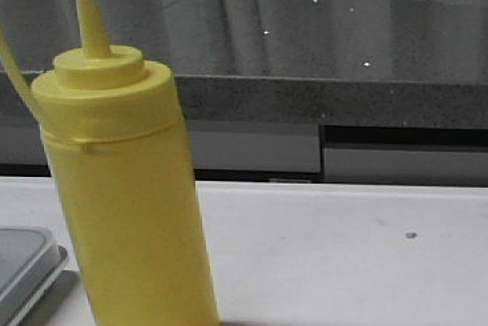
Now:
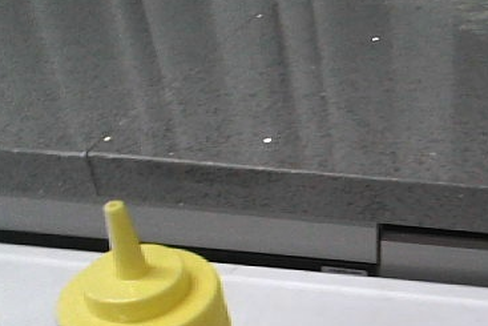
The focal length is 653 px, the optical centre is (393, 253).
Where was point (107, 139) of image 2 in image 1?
hidden
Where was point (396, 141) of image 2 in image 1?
[333, 59]
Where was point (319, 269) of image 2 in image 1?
[267, 180]
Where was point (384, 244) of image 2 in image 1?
[327, 151]
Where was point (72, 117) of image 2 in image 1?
[29, 51]
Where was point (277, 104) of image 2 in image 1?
[222, 39]
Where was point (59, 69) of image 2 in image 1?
[14, 23]
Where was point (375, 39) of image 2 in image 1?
[314, 0]
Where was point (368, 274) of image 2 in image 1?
[313, 182]
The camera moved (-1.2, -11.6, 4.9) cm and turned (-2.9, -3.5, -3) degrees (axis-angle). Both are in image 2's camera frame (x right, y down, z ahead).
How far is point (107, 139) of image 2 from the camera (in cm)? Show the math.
Match in image 1: hidden, so can't triangulate
Depth ≈ 52.7 cm
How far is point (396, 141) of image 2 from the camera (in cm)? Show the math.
Match in image 1: (333, 59)
Lens distortion: small
Without the rotation = (333, 59) rotated by (2.9, 3.5, 3) degrees = (384, 21)
Parallax in y = 21 - 141 = -120 px
Pixels from centre = 21 - 253 = -232 px
Depth = (focal length · move down - pixels from centre · move ahead) / parallax = (653 · (-11.6) - (-232) · 4.9) / (-120) = (-7574.8 - (-1136.8)) / (-120) = -6438 / (-120) = 53.6 cm
